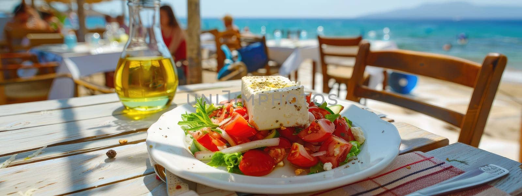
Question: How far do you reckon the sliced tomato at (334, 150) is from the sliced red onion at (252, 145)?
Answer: Roughly 10.1 centimeters.

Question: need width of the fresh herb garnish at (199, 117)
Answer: Just about 4.2 centimeters.

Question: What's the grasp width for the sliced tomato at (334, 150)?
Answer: About 3.8 centimeters, judging by the image.

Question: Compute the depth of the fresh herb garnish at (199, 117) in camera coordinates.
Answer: Around 47.1 centimeters.

